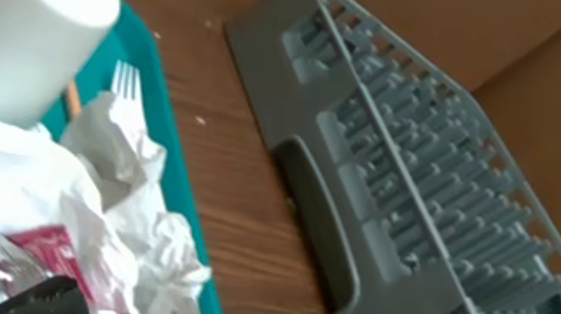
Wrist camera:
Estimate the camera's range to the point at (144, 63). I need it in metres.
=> 0.408 metres.
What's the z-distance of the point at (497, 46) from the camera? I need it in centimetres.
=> Its depth is about 95.0 centimetres.
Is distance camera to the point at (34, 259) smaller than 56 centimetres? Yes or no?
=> Yes
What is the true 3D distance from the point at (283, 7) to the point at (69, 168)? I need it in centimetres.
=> Just about 32.0 centimetres.
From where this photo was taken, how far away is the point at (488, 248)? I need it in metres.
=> Its depth is about 0.622 metres.
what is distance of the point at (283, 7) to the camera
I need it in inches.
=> The point at (283, 7) sits about 21.0 inches away.
